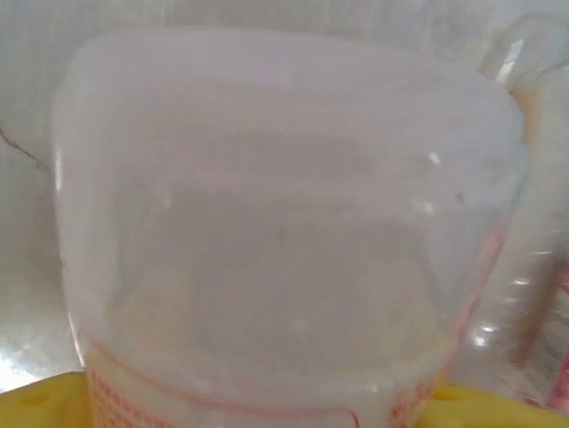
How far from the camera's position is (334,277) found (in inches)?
4.27

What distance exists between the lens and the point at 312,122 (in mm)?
111

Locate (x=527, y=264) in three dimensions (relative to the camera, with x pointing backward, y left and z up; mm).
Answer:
(-161, -74, -15)

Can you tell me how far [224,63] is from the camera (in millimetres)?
104

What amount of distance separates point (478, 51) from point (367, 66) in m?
0.034

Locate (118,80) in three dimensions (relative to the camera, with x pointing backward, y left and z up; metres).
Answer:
(-0.096, 0.033, 0.027)

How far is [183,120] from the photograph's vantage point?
9.8 cm

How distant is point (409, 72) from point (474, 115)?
0.082ft

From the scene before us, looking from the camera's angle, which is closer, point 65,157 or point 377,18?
point 65,157

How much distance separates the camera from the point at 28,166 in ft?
0.311

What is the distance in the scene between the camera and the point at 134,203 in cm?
9.6

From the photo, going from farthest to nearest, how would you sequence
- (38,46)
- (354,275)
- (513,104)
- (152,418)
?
(513,104), (354,275), (38,46), (152,418)

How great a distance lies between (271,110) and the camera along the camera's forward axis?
0.349 ft

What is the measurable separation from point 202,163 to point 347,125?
3.7 cm

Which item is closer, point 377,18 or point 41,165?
point 41,165

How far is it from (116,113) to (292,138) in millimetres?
37

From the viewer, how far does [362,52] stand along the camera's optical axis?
0.120 meters

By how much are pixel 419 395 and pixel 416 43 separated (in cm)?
8.5

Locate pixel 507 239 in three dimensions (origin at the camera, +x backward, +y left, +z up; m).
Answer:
(-0.156, -0.066, -0.008)

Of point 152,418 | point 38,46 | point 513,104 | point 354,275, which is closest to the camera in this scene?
point 152,418

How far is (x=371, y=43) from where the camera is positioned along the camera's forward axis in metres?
0.120

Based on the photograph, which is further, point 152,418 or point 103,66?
point 103,66

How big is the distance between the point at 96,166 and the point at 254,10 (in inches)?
1.86
